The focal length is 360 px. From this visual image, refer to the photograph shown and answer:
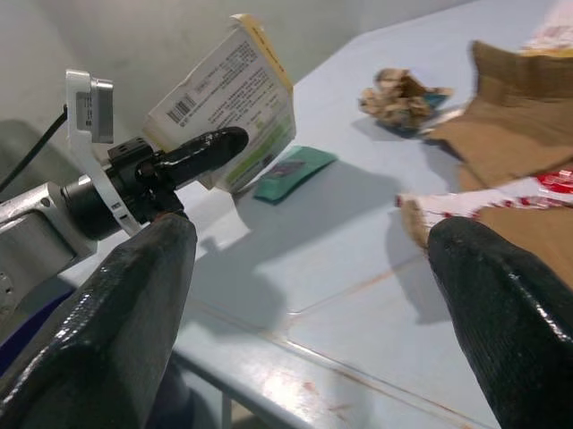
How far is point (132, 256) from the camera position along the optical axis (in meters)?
0.07

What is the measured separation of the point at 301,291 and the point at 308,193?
0.382ft

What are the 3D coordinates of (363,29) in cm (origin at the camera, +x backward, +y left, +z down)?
(-84.3, -18.1, -42.4)

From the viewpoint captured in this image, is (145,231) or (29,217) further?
(29,217)

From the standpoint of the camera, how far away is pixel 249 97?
284 millimetres

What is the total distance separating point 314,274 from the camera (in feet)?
0.79

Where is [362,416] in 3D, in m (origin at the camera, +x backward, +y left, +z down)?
(-0.159, -0.034, 0.090)

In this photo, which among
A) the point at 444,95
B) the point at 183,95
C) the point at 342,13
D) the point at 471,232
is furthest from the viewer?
the point at 342,13

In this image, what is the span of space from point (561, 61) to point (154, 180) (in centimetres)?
26.7

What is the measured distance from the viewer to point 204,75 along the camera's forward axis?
0.26 m

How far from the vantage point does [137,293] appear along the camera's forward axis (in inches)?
2.53

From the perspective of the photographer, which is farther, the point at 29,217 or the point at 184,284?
the point at 29,217

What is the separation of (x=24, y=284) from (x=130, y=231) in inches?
2.65

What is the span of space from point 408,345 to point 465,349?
0.10m

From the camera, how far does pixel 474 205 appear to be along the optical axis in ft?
0.70

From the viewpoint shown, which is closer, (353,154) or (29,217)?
(29,217)

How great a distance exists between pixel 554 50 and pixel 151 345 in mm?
334

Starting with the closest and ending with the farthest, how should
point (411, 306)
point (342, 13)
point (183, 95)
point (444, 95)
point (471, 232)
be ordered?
point (471, 232) < point (411, 306) < point (183, 95) < point (444, 95) < point (342, 13)

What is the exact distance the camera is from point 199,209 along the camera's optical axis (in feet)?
1.30

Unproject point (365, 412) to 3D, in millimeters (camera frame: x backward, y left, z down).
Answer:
(-159, -35, 89)

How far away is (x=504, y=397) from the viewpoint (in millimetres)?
69

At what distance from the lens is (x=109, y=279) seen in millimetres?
64
